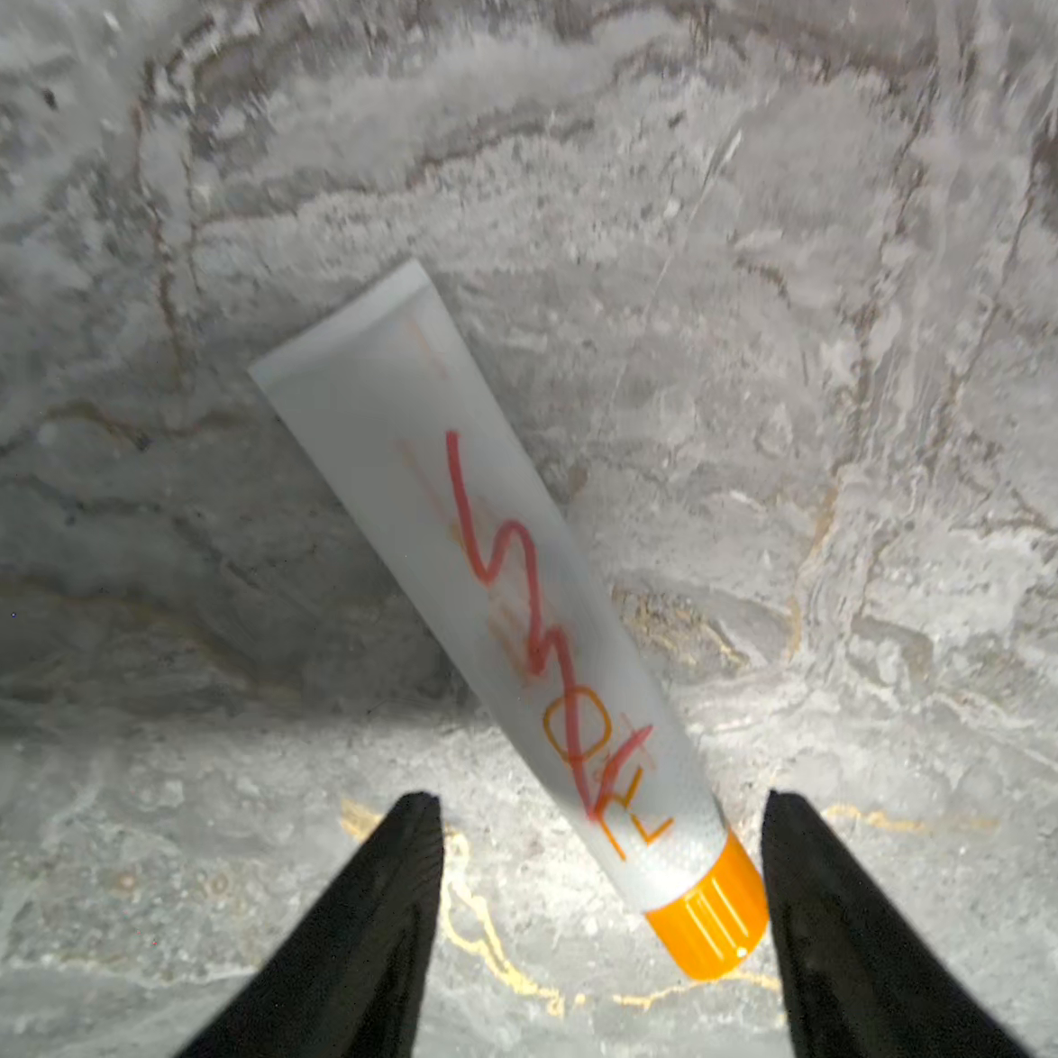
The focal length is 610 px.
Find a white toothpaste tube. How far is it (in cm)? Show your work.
Position in the image: (375, 387)
Endpoints: (333, 315), (751, 951)
Span in pixels = √((751 - 333)² + (951 - 315)²) = 761 px
Physical span ≈ 18.2 cm
Depth = focal length × physical span / span in pixels = 610 × 18.2 / 761 = 14.6 cm
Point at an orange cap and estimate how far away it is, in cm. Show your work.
Position in the image: (711, 925)
Endpoints: (693, 887), (754, 948)
Span in pixels = √((754 - 693)² + (948 - 887)²) = 86 px
Physical span ≈ 2.0 cm
Depth = focal length × physical span / span in pixels = 610 × 2.0 / 86 = 14.2 cm
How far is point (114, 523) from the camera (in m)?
0.15
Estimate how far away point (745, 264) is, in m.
0.17
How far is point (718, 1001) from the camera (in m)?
0.16
